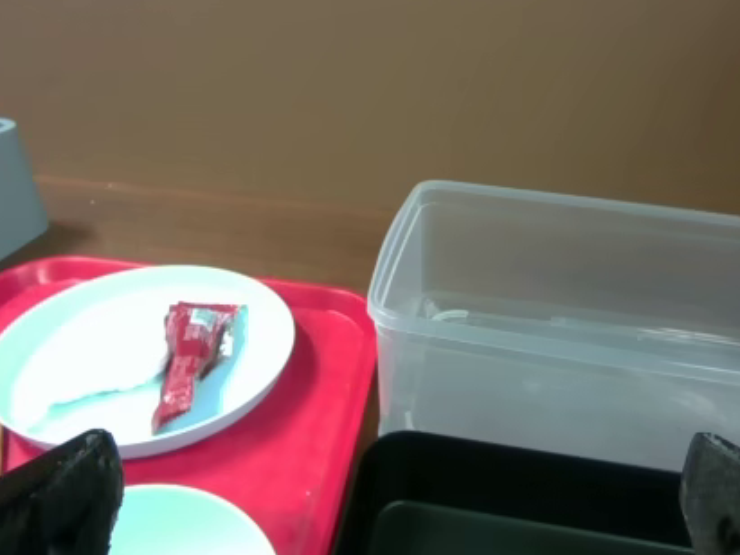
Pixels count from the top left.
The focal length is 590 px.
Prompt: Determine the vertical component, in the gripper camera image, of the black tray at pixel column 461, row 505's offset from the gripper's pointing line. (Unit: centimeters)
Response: down 17.4 cm

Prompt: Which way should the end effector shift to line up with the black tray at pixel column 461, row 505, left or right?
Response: right

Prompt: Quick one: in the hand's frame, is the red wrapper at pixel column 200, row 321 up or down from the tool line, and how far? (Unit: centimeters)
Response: down 14.4 cm

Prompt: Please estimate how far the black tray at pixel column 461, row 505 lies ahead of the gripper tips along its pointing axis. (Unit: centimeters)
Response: roughly 14.5 cm

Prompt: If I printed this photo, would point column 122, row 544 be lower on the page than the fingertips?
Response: yes

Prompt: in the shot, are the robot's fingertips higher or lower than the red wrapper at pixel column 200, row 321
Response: lower

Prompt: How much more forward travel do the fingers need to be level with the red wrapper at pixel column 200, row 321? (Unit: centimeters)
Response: roughly 27.3 cm

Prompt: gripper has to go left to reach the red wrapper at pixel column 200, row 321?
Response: yes

